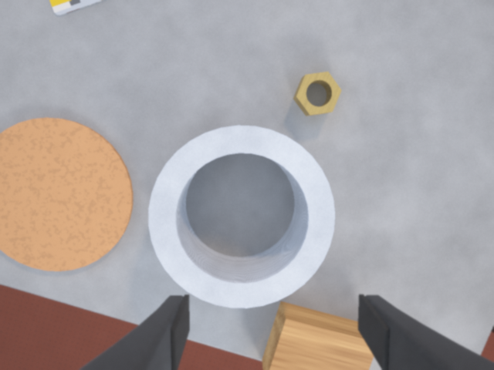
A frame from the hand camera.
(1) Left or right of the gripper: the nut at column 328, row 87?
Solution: Right.
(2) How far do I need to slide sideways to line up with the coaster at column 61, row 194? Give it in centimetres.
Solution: Left 13.4cm.
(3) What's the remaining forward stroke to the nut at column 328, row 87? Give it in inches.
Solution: About 4.6in.
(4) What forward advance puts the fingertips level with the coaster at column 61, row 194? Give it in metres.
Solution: About 0.116m.
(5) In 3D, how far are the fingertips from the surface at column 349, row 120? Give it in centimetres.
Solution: About 16.0cm.
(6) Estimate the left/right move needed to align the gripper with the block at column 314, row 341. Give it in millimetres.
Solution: Right 35mm.
